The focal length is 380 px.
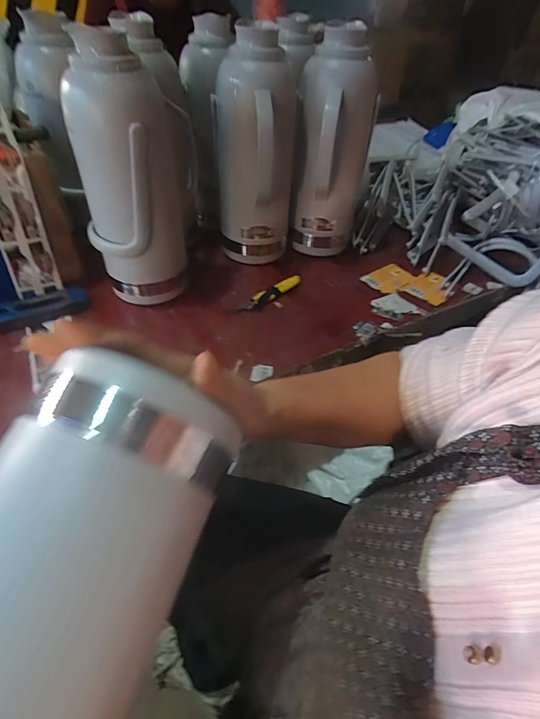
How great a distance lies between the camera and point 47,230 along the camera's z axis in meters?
0.60

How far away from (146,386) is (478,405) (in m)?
0.20

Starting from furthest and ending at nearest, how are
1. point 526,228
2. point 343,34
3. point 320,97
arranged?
point 526,228, point 320,97, point 343,34

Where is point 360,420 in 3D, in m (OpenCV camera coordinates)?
(0.085, 0.058, 0.360)

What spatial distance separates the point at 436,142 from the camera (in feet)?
4.04

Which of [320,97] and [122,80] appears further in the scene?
[320,97]

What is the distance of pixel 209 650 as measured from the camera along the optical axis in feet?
1.82

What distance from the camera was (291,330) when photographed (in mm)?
622

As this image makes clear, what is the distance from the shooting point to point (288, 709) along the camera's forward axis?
1.133ft

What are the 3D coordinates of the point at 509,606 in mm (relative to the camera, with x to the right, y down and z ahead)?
(116, 120, 186)

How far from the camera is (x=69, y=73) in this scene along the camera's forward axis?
45.2 cm

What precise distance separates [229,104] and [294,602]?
702 millimetres

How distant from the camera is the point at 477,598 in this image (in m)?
0.20

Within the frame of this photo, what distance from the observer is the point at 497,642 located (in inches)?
7.26

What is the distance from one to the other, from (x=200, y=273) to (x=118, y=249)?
16.8 centimetres

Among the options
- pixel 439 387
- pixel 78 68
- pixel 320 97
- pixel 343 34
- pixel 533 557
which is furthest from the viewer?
pixel 320 97

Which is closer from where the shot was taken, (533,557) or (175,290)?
(533,557)

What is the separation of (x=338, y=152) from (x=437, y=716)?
80.4cm

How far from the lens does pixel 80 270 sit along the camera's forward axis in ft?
2.32

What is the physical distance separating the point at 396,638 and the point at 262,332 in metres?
0.44

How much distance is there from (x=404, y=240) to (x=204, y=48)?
1.767ft

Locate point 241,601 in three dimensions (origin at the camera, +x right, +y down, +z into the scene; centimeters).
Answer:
(-3.3, 27.8, 43.8)

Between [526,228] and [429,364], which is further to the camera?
[526,228]
